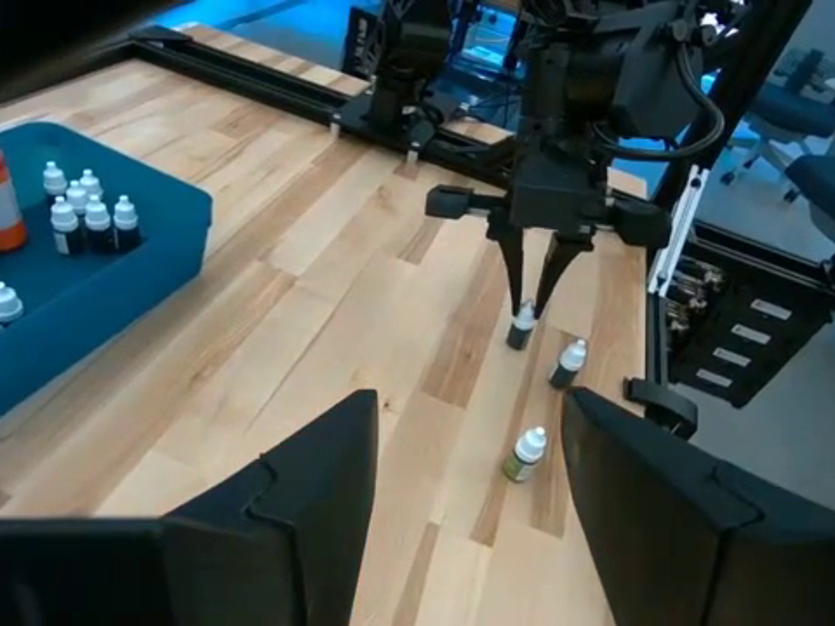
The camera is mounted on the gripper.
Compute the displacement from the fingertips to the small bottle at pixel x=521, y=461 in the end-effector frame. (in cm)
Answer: Right: 5.5 cm / down: 16.5 cm / forward: 22.7 cm.
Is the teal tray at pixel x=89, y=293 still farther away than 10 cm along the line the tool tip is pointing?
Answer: Yep.
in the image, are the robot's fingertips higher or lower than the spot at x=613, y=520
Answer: Higher.
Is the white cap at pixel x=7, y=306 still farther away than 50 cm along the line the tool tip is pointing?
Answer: Nope.
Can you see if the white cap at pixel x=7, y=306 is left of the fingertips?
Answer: Yep.
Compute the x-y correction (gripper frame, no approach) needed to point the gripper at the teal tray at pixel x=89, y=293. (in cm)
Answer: Left: 22.8 cm / down: 5.4 cm.
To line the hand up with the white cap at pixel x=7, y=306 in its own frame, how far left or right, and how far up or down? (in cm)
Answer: Left: 28.1 cm / down: 6.1 cm.
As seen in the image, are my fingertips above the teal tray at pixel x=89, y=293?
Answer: Nope.
